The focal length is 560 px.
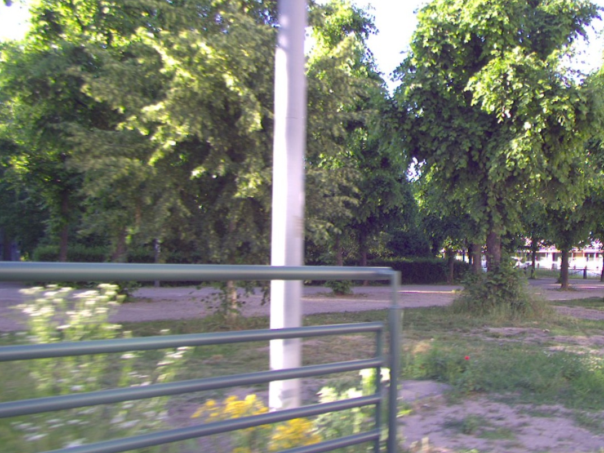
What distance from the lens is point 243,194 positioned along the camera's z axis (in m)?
8.44

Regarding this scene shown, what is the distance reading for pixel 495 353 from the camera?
290 inches

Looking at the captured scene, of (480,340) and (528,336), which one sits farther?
(528,336)

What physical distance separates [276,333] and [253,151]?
282cm

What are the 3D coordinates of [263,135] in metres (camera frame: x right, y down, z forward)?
(-0.57, -1.37, 9.08)

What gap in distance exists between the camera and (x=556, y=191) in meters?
13.8

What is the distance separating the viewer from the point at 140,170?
8890 millimetres

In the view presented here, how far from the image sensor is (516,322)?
11.0 meters

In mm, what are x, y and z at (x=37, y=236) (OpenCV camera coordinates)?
(-12610, 541, 29234)

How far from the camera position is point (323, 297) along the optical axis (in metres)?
17.9

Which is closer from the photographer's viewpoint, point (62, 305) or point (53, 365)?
point (53, 365)

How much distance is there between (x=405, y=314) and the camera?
1231 cm

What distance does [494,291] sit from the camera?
13.1 m

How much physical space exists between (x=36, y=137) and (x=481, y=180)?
1165 cm

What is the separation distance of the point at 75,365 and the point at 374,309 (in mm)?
8573

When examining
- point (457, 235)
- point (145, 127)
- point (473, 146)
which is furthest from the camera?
point (457, 235)

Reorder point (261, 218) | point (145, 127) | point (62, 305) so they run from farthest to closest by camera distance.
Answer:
1. point (62, 305)
2. point (261, 218)
3. point (145, 127)

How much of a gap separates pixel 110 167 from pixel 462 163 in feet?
23.9

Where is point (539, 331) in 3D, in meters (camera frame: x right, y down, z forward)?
(4.56, 1.92, 10.14)

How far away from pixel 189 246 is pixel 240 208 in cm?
149

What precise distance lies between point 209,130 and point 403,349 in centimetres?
447

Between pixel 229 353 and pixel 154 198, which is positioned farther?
pixel 154 198

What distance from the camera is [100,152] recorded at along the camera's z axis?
9.48 metres
